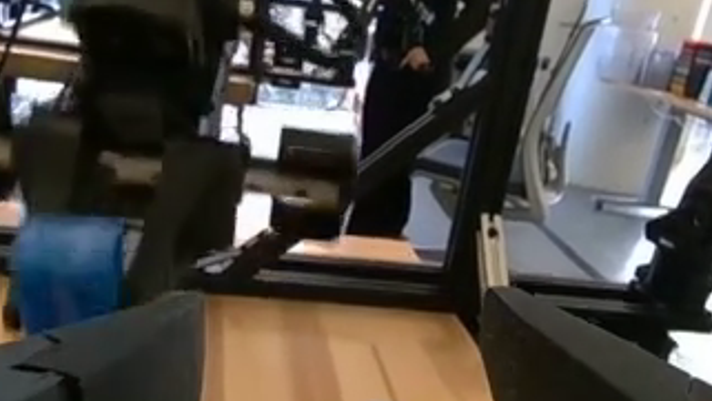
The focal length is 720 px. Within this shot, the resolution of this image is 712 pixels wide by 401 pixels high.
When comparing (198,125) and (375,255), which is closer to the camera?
(198,125)

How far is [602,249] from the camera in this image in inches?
143.25

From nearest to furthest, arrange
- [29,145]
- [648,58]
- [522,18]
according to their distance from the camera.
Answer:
1. [29,145]
2. [522,18]
3. [648,58]

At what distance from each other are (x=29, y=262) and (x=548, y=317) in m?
0.197

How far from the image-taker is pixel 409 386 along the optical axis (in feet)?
1.958

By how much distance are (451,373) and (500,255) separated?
13.1cm

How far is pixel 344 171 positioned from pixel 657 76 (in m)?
4.270

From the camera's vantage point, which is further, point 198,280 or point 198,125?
point 198,280

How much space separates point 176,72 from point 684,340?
75.8 cm

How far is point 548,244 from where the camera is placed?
3.598 metres

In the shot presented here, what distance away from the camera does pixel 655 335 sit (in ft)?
2.616

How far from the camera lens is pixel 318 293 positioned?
27.97 inches

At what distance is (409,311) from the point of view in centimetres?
73.1

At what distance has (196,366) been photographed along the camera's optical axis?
0.096 meters

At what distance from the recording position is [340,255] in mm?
797

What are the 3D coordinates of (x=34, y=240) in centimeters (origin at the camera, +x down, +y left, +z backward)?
(1.4, 11.3, -24.1)

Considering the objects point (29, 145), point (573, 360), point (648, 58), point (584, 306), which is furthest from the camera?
point (648, 58)

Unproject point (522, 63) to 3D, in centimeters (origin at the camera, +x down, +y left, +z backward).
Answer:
(-12.5, -14.8, -67.1)

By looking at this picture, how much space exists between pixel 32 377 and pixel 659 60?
4.495 metres

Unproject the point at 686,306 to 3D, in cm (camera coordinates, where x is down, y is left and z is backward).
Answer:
(11.2, -34.5, -79.9)

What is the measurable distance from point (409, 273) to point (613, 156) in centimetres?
381.4

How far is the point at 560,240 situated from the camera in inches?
143.51

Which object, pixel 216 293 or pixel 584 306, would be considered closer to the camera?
pixel 216 293
